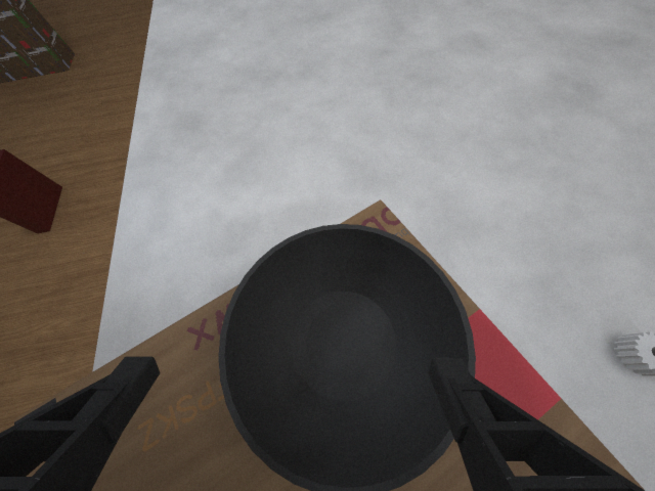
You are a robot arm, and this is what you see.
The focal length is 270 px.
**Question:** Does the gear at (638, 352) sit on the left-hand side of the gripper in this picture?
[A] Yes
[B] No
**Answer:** [B] No

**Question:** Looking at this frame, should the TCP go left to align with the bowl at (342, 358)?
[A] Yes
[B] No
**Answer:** [B] No

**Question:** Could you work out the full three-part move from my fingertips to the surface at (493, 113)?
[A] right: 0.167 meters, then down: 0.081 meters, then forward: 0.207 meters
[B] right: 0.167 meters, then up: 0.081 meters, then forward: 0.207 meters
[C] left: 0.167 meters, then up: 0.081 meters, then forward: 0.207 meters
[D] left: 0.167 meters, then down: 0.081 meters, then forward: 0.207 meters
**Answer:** [B] right: 0.167 meters, then up: 0.081 meters, then forward: 0.207 meters

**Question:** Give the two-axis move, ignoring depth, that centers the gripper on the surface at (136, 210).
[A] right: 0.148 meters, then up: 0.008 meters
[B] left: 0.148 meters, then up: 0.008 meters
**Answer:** [B] left: 0.148 meters, then up: 0.008 meters

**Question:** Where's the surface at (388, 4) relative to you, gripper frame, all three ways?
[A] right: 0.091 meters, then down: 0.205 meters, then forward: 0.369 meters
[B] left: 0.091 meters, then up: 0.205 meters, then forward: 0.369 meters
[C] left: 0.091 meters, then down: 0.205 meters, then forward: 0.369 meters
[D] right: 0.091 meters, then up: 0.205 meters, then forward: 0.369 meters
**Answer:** [D] right: 0.091 meters, then up: 0.205 meters, then forward: 0.369 meters

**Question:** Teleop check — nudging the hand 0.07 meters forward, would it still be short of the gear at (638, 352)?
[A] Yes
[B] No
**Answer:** [B] No

